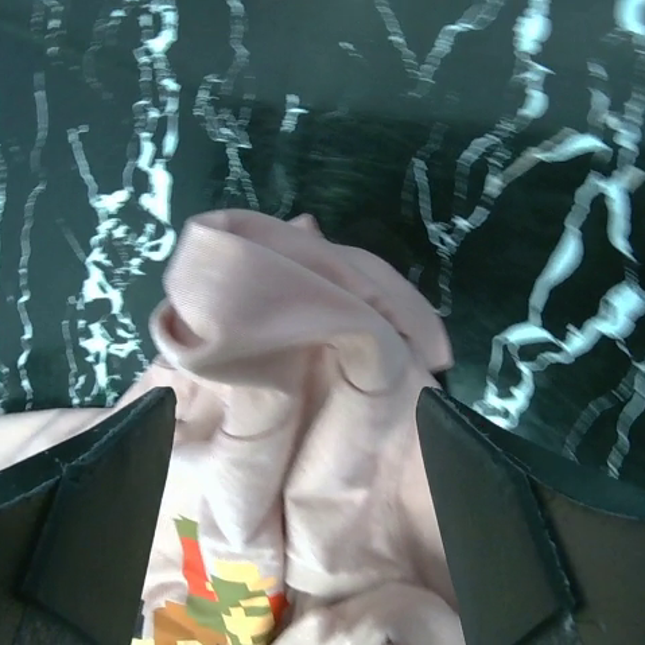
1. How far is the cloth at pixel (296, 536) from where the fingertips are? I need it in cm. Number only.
11.3
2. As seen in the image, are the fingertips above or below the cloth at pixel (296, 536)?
above
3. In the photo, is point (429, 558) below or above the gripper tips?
below
